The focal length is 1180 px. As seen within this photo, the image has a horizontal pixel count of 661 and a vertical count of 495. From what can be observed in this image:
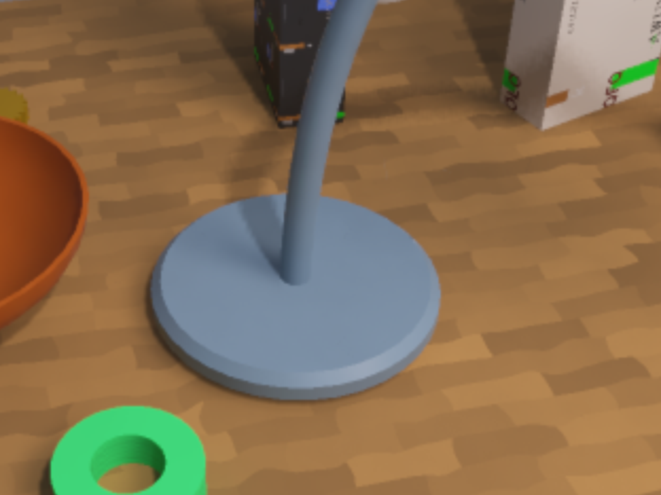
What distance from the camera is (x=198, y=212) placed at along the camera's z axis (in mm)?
658

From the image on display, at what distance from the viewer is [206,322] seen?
56.5 cm

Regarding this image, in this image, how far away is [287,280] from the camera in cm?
58.7

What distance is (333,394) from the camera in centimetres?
54.8

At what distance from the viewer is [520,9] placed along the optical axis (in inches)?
27.96

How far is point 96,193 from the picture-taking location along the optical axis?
0.668 m

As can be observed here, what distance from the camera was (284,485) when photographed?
515 millimetres

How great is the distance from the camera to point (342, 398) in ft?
1.824
